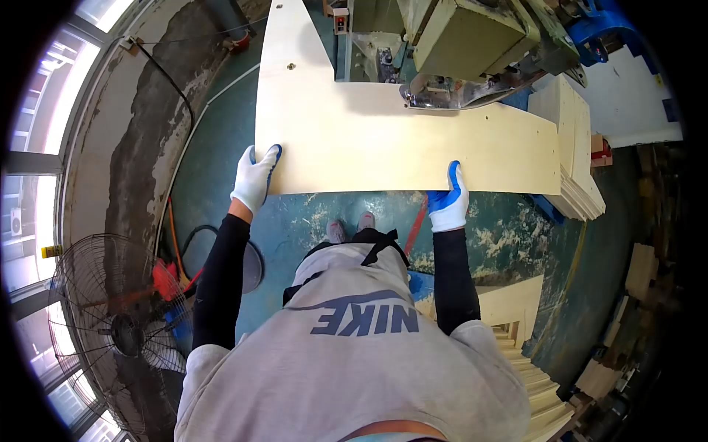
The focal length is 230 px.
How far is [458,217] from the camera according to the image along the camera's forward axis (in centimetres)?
40.3

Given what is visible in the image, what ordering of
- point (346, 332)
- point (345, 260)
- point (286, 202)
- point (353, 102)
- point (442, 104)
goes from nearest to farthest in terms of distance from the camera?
point (346, 332) < point (442, 104) < point (353, 102) < point (345, 260) < point (286, 202)

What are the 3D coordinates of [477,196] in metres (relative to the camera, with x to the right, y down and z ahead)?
(0.911, -0.201, 1.418)

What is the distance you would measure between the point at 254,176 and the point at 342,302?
251mm

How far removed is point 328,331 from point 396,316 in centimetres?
10.0

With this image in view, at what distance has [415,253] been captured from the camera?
1.41 meters

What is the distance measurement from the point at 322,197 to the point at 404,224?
557 millimetres

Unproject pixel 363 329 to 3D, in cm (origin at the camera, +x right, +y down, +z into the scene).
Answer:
(1.7, 13.4, 26.6)

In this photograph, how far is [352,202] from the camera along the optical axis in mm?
1409

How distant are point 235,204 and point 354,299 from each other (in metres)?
0.26

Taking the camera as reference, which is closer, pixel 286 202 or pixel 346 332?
pixel 346 332

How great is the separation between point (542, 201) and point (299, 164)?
1.86 meters

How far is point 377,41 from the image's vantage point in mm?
528

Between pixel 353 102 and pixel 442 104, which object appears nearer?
pixel 442 104

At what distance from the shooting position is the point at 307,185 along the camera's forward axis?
1.373 feet

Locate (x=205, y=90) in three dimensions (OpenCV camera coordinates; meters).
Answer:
(-1.107, -1.029, 1.242)

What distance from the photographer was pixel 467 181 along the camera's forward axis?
424 mm

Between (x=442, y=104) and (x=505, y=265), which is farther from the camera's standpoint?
(x=505, y=265)

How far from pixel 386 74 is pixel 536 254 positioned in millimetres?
1995

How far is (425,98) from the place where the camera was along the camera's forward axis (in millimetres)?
355

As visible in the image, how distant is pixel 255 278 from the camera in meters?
1.39

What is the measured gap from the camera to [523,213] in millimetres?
1444

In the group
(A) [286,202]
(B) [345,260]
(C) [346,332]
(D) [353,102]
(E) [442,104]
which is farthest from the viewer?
(A) [286,202]
